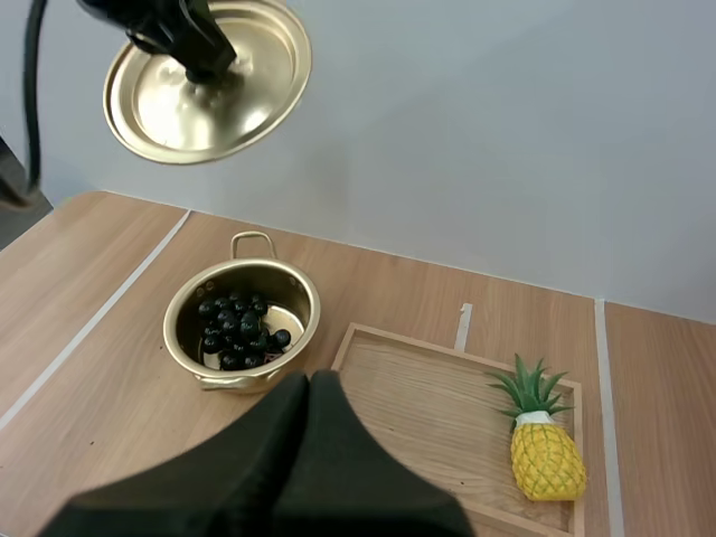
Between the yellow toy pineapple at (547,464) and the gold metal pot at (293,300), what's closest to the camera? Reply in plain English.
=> Between the yellow toy pineapple at (547,464) and the gold metal pot at (293,300), the one more in the foreground is the yellow toy pineapple.
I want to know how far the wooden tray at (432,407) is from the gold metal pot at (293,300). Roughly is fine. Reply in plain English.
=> The actual distance between the wooden tray at (432,407) and the gold metal pot at (293,300) is close to 8 inches.
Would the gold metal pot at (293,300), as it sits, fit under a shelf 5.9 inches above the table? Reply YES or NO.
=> YES.
